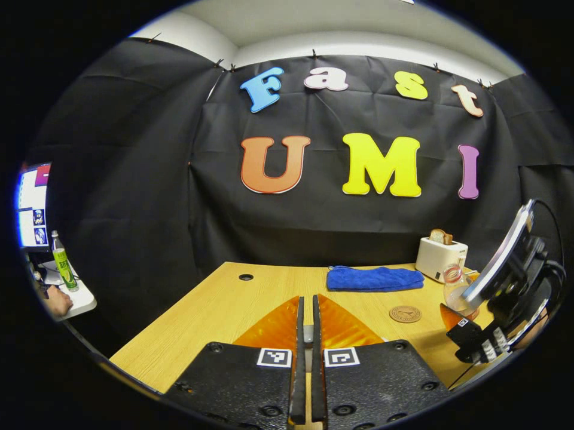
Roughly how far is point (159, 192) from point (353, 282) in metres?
0.818

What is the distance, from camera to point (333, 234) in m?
0.722

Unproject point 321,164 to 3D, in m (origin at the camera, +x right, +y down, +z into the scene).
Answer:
(0.140, -0.237, 0.751)

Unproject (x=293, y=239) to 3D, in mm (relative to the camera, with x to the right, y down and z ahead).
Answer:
(24, 113, 758)

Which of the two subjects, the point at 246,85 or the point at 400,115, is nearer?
the point at 400,115

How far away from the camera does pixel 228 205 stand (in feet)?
2.601

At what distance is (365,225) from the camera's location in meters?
0.696

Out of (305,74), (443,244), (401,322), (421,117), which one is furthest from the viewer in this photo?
(305,74)

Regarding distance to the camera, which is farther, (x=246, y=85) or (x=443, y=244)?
(x=246, y=85)

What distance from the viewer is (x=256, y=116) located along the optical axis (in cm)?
82.3

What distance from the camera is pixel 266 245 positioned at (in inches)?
30.91

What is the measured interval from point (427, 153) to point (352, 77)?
0.596 meters

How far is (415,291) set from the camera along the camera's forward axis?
1.505 ft

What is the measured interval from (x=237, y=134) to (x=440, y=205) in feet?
3.237

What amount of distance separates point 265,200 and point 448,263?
29.25 inches

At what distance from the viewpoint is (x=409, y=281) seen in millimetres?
495

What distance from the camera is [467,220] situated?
580 mm

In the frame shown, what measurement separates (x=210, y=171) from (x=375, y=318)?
874 millimetres

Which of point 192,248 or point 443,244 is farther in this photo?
point 192,248

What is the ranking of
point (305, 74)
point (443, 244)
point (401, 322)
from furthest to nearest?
point (305, 74), point (443, 244), point (401, 322)

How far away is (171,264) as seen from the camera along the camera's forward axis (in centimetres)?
70.0

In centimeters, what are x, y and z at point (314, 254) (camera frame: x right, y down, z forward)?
(10.8, 18.3, 75.0)

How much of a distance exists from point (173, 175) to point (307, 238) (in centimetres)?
65.8
